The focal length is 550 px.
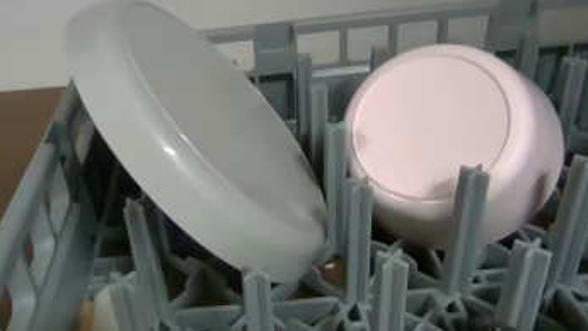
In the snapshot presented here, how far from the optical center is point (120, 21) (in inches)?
9.65

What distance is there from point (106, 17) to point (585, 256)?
0.29m

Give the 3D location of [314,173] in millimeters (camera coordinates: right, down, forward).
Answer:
(11, 5, 358)

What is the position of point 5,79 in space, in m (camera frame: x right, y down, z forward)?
(-0.337, -0.101, 0.601)

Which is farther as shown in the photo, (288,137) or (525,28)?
(525,28)

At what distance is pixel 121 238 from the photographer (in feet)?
1.16

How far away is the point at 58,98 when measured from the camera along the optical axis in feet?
1.92

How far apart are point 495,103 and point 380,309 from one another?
0.435ft

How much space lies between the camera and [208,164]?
0.23 m

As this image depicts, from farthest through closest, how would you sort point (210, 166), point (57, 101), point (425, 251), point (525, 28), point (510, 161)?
1. point (57, 101)
2. point (525, 28)
3. point (425, 251)
4. point (510, 161)
5. point (210, 166)

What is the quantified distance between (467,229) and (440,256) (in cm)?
4.9

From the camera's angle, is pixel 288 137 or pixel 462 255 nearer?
pixel 462 255

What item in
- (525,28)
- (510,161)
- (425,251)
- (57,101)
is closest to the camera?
(510,161)

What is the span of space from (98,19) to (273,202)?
119 millimetres

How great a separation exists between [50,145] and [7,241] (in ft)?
0.24

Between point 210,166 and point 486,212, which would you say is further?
point 486,212

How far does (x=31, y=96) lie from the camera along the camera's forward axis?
0.59m

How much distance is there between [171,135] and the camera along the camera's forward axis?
222mm

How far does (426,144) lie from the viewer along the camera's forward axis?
305 millimetres

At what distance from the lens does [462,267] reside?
0.994 ft

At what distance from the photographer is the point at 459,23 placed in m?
0.46

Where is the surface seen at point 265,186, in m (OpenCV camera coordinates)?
(-0.015, 0.010, 0.277)

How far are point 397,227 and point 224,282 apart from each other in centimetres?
10.2
